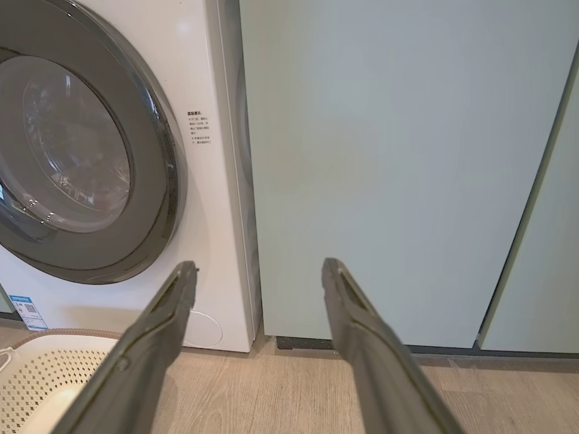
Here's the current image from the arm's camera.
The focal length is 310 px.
- Along the viewing direction, how far away is the surface at [120, 325] (meters)? Round it.
= 0.67
- Along the viewing direction, how far away is the surface at [195, 375] (meters)? Round it.
= 0.65
- Along the viewing direction, how far away is the surface at [168, 425] (meters)? Round it.
= 0.55
- Along the viewing direction, how far away is the surface at [436, 236] (meters)? Round it.
= 0.52
- Along the viewing direction, how far away is the surface at [479, 241] (meters)? Round it.
= 0.52
- Along the viewing direction, how far away is the surface at [141, 264] (meters)? Round it.
= 0.53
